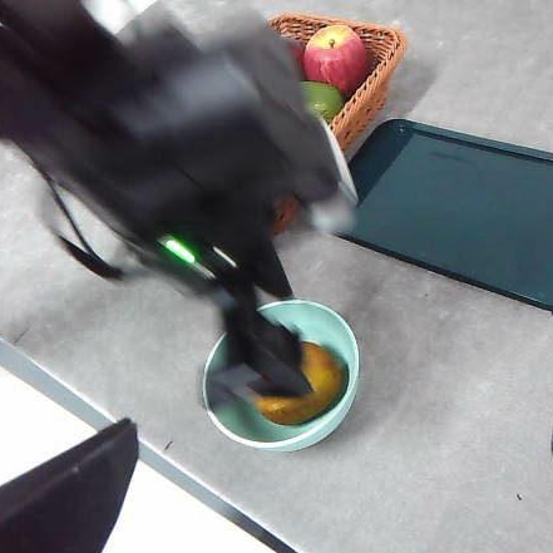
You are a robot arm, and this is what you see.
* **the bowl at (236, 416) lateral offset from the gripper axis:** 0.081 m to the left
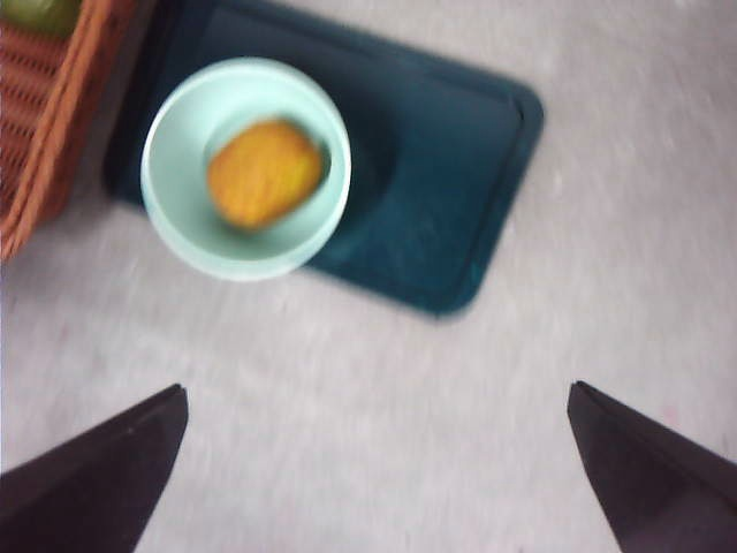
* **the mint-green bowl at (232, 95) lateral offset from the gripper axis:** 0.087 m to the left
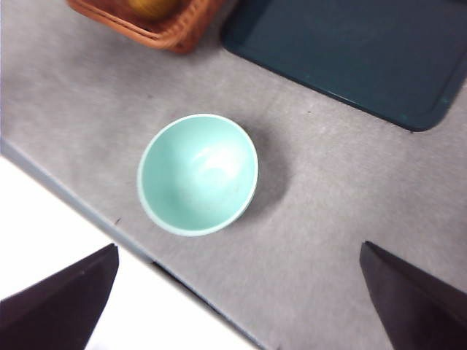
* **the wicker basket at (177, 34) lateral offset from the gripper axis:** 0.066 m to the left
